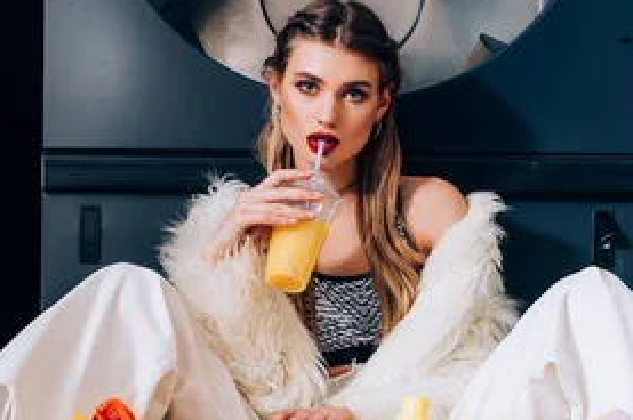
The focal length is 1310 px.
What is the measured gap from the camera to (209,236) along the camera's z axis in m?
1.53

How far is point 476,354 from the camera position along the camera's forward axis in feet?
4.77

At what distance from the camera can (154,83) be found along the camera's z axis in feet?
5.44

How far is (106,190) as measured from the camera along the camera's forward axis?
1652mm

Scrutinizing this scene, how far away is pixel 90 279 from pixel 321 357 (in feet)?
1.00

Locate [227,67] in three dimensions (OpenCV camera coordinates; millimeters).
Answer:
(-118, -189, 1758)

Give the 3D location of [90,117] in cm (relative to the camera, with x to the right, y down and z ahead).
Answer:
(-28, -12, 166)

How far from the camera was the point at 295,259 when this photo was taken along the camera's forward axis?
1.38 metres

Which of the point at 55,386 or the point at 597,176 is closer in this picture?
the point at 55,386

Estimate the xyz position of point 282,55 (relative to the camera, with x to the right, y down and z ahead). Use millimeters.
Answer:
(-41, -184, 1581)

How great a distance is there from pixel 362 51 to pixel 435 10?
1.47ft

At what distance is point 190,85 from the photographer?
1.66m

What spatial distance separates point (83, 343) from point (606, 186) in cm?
70

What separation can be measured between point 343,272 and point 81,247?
13.1 inches

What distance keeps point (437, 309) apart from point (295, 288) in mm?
172

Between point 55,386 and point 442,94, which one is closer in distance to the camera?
point 55,386

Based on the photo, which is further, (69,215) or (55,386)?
(69,215)

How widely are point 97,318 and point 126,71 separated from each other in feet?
1.46

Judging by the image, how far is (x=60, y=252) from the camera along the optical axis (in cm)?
165

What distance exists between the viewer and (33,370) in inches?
49.9

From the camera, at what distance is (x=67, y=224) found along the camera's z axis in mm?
1651
